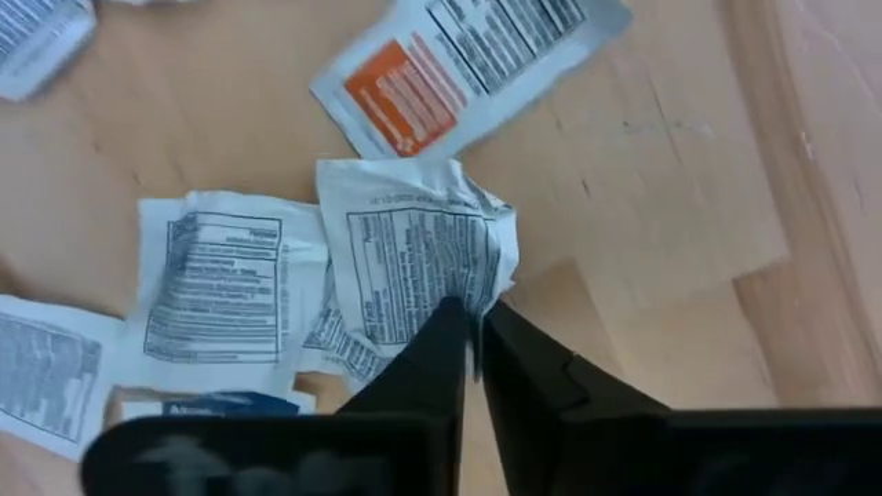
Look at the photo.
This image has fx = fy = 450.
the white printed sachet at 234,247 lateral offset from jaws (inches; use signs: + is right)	-2.3
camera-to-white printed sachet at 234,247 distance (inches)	4.2
